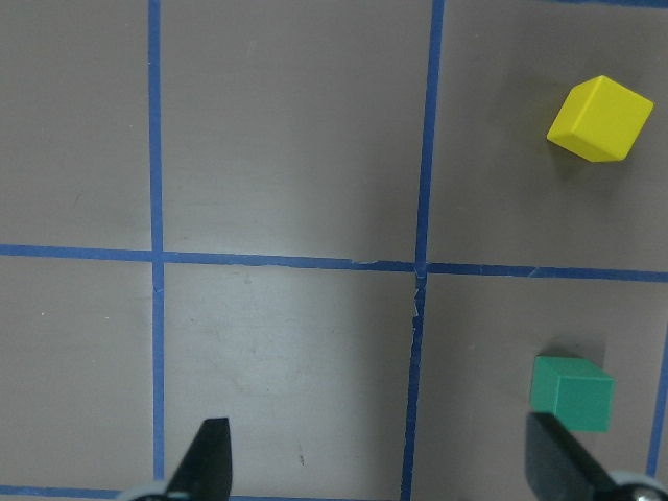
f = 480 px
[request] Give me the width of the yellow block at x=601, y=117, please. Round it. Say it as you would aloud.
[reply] six centimetres
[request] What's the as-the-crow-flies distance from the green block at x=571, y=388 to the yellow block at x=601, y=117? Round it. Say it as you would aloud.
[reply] twenty-two centimetres
